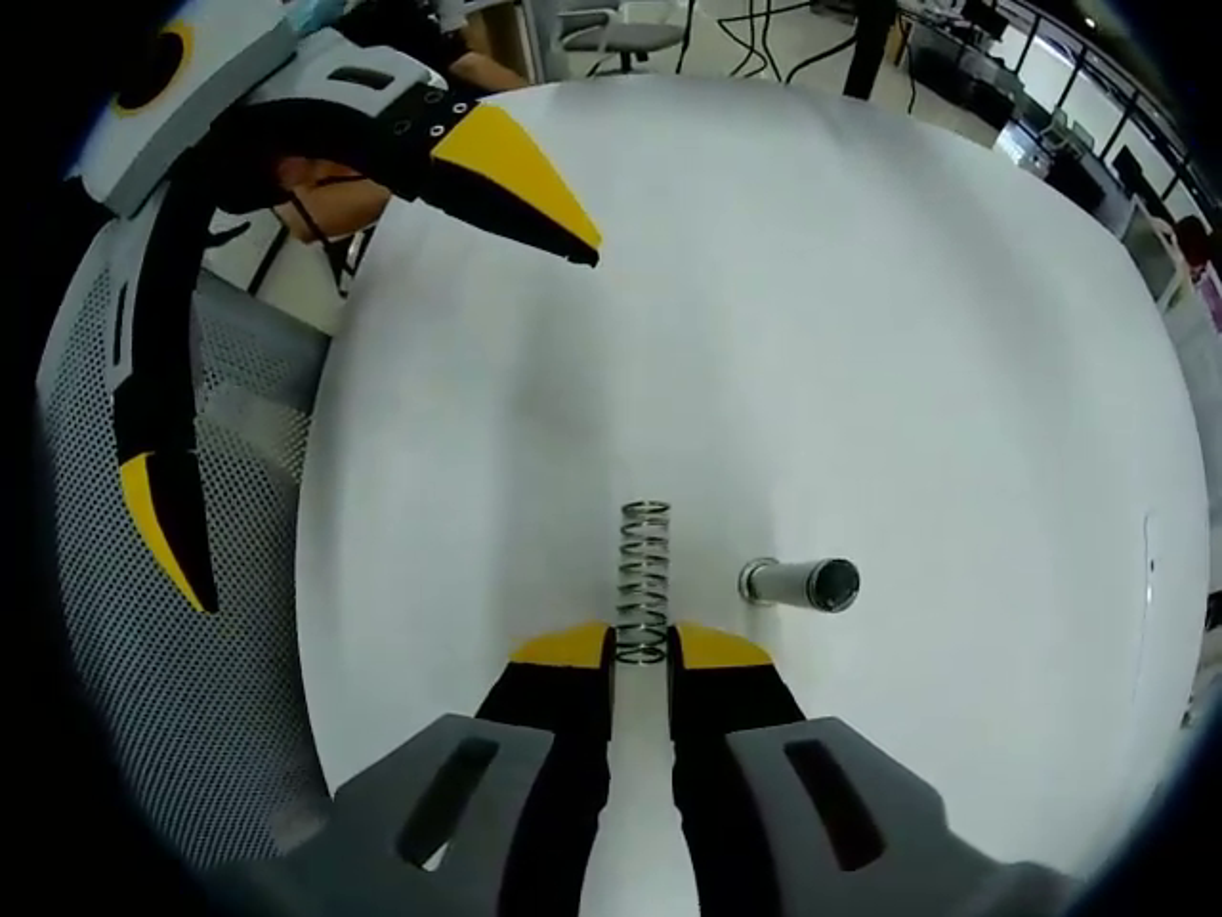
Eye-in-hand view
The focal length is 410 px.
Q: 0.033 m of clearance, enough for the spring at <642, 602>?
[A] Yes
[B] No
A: [A] Yes
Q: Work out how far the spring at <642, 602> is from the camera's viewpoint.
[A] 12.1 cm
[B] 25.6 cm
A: [A] 12.1 cm
